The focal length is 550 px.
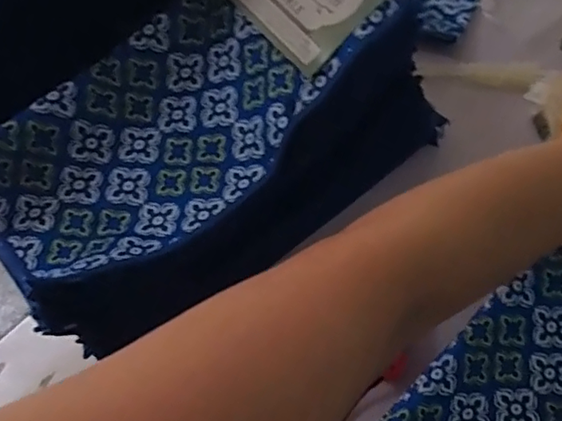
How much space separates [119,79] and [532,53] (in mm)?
349

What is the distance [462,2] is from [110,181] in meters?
0.367

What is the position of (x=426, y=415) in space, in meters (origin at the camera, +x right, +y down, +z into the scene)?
(0.088, 0.124, 0.312)

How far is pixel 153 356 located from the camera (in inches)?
7.22

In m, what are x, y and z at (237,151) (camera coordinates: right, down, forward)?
(-0.027, -0.036, 0.384)

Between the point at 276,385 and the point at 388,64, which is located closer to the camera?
the point at 276,385

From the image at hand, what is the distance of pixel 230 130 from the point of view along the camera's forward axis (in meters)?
0.392

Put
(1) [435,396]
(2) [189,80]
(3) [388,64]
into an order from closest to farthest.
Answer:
(1) [435,396], (3) [388,64], (2) [189,80]

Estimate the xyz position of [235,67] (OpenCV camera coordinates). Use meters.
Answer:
(-0.029, -0.092, 0.400)

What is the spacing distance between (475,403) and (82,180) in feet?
0.978

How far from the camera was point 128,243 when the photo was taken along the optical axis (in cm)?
35.4

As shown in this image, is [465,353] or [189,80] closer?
[465,353]

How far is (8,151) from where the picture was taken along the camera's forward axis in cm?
37.7

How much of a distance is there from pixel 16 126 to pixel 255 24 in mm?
164

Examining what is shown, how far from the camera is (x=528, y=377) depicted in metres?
0.330

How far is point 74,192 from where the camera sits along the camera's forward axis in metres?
0.390

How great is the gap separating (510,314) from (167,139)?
258mm

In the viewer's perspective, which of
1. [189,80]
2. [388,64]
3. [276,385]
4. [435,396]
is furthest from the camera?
[189,80]

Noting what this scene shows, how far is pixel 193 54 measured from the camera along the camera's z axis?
41.8cm

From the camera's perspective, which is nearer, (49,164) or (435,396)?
(435,396)

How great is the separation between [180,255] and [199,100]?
11.4cm

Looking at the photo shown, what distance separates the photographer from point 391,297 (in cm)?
21.1

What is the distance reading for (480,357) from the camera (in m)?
0.330
